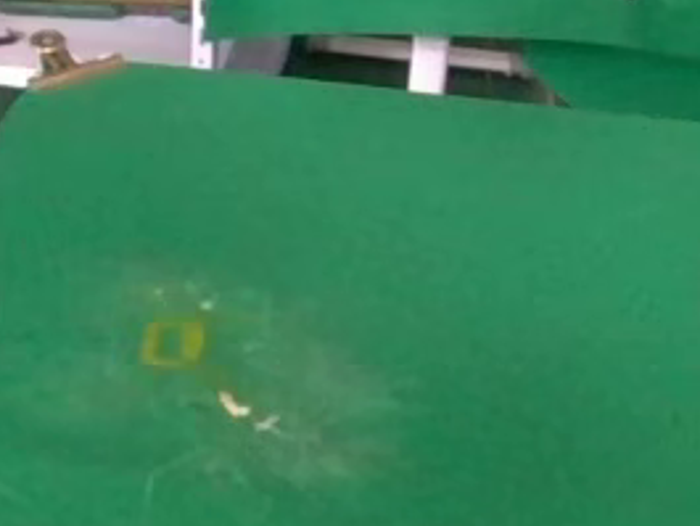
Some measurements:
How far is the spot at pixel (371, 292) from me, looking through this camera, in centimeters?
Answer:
64.7 cm
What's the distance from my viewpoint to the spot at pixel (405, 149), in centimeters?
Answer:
76.5 cm
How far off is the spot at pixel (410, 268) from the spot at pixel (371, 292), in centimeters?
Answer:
3.3 cm
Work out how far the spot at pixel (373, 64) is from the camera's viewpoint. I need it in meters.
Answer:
2.449 m
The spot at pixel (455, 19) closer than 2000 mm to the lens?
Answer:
yep
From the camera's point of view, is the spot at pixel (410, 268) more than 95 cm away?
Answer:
nope
